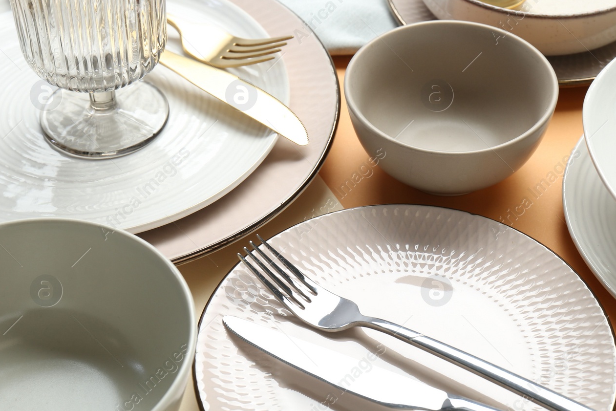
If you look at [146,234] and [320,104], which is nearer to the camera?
[146,234]

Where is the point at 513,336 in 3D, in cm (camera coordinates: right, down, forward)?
(13, 8, 42)

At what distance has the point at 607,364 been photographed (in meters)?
0.39

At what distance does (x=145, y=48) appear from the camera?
522mm

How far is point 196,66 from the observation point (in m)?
0.58

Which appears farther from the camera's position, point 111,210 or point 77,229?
point 111,210

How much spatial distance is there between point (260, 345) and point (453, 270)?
0.47ft

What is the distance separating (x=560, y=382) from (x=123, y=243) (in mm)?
262

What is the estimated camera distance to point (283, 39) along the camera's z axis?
59cm

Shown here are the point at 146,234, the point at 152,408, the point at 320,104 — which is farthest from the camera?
the point at 320,104

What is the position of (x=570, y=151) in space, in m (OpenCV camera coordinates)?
(0.22, -0.05, 0.57)

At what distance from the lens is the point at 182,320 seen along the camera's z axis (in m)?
0.36

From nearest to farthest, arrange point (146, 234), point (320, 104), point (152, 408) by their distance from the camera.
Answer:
1. point (152, 408)
2. point (146, 234)
3. point (320, 104)

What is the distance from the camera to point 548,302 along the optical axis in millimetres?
431

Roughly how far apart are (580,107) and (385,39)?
0.19 meters

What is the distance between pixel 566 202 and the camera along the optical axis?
19.3 inches

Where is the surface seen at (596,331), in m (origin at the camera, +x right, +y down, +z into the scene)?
(0.17, 0.08, 0.41)

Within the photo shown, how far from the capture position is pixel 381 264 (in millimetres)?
465

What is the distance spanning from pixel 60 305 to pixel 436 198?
11.1 inches

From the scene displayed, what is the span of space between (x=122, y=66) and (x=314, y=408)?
0.95 ft

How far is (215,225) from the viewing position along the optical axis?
0.48 m

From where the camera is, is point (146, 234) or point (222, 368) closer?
point (222, 368)

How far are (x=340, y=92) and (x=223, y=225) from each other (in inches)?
6.7
